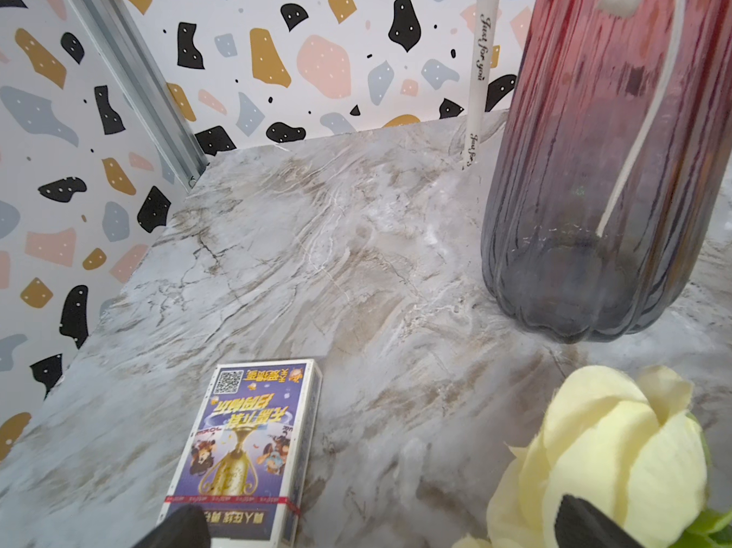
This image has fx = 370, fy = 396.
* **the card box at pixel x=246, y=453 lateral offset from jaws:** left by 7 cm
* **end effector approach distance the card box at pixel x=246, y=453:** 7 cm
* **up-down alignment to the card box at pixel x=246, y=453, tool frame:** down by 5 cm
